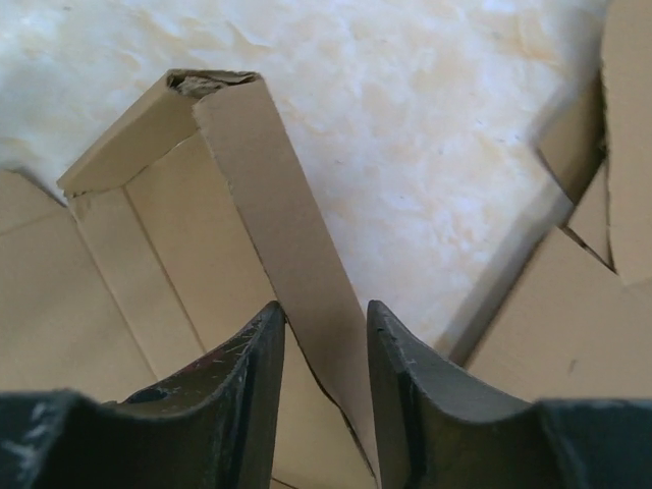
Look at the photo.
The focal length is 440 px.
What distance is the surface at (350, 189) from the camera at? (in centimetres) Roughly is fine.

About 27 centimeters.

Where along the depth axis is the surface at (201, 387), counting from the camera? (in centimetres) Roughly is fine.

Roughly 8 centimeters from the viewpoint.

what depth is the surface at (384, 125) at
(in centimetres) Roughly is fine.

27 centimeters.

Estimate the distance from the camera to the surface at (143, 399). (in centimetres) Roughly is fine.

About 7 centimeters.

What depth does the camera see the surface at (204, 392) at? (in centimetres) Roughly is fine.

7 centimeters, roughly.

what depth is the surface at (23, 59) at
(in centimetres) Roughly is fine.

That's 22 centimeters.

